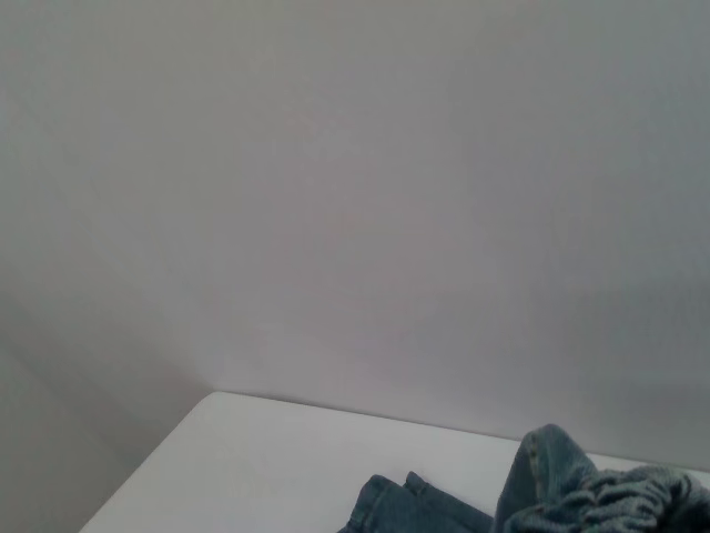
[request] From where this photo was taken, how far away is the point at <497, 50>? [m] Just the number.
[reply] 0.320
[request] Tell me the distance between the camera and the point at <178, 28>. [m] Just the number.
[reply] 0.429
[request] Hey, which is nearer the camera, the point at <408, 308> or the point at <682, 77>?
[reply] point at <682, 77>
